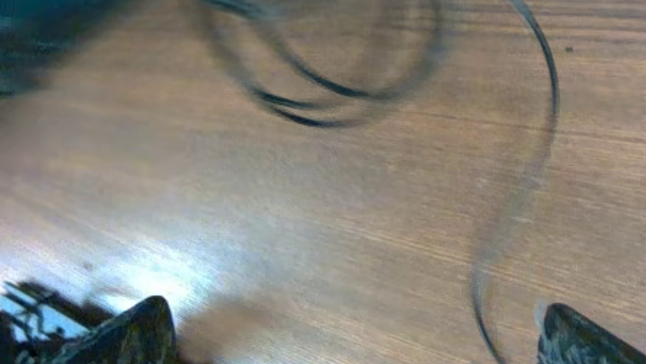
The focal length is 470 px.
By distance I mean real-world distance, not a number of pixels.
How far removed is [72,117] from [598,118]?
60.4 centimetres

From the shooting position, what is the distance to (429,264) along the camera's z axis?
336mm

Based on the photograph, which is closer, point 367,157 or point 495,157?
point 495,157

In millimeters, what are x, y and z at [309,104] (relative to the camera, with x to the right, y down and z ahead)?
(-12, -71, 426)

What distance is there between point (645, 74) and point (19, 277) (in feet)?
2.225

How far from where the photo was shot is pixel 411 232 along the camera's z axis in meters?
0.349

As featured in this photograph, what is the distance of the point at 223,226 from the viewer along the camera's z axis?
0.448 metres

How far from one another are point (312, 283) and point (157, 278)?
17.7 cm

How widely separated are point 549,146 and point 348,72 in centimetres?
18.2

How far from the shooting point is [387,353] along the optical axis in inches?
13.34

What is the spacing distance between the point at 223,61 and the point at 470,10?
0.262 meters

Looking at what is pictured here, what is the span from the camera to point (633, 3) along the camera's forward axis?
29.7 cm

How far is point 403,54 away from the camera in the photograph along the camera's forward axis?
15.15 inches

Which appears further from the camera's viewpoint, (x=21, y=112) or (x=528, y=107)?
(x=21, y=112)

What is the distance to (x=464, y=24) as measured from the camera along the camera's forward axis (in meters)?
0.361

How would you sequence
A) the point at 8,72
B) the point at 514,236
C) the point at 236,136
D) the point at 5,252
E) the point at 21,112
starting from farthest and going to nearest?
the point at 21,112 → the point at 5,252 → the point at 236,136 → the point at 514,236 → the point at 8,72

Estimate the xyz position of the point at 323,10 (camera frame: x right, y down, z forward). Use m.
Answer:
(0.001, -0.163, 0.443)

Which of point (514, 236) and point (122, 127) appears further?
point (122, 127)

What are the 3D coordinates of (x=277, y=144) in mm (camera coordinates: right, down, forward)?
(-41, -34, 435)

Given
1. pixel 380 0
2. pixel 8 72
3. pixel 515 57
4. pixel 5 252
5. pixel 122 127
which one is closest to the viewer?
pixel 8 72

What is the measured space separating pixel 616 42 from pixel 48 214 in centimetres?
62.4

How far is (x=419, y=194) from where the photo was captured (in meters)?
0.351

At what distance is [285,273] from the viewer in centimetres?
40.0
